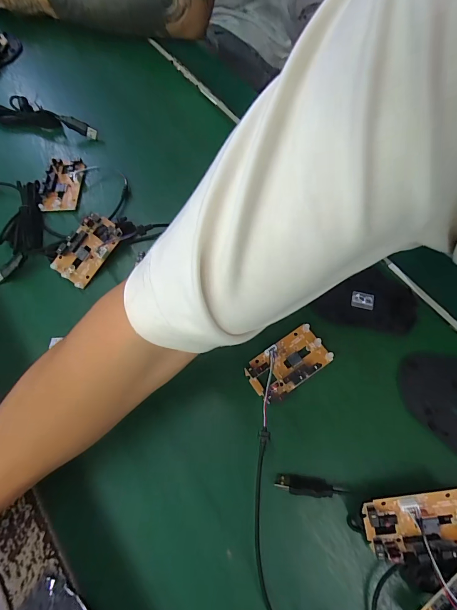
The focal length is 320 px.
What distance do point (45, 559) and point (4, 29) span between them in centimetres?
78.8

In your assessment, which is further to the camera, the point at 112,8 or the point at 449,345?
the point at 112,8

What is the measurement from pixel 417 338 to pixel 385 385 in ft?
0.20

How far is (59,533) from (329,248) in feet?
1.04

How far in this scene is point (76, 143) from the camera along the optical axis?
0.45 meters

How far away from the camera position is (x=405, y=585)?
0.25m

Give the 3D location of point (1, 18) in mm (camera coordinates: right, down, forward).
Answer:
(-394, -496, 561)

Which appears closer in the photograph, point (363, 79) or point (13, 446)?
point (363, 79)

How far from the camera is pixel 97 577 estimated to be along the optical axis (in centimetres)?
26.0

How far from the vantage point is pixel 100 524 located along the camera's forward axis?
0.27 m

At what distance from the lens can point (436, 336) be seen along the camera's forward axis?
0.32 m

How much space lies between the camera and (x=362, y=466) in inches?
11.28

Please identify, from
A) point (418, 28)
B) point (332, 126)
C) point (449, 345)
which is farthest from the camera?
point (449, 345)

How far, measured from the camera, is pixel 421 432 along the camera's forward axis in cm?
28.7

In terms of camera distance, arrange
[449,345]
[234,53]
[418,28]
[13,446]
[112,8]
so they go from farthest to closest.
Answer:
1. [234,53]
2. [112,8]
3. [449,345]
4. [13,446]
5. [418,28]

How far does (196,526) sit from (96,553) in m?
0.08

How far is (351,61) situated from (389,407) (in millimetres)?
278

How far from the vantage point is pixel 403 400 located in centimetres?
29.8

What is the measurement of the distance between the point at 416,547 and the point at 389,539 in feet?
0.06

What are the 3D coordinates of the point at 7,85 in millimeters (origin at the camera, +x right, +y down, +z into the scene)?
(-355, -353, 521)

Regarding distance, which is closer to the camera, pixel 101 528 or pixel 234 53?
pixel 101 528

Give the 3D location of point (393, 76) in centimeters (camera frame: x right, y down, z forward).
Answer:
(5.2, -7.2, 10.2)

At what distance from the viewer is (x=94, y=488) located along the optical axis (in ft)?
0.93
